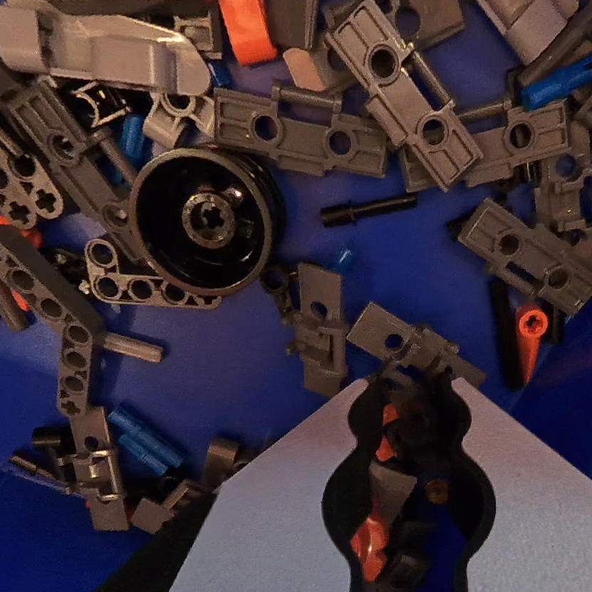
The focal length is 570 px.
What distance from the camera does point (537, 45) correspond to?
12.8cm

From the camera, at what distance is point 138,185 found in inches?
5.43

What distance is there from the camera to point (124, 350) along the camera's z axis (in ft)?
0.54

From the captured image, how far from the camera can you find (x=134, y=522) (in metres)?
0.17

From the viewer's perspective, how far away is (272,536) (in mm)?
82

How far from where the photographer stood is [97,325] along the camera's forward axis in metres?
0.16

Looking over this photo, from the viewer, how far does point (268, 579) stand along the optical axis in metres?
0.07

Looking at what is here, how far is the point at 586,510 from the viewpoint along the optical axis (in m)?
0.08

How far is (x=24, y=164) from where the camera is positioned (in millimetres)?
155
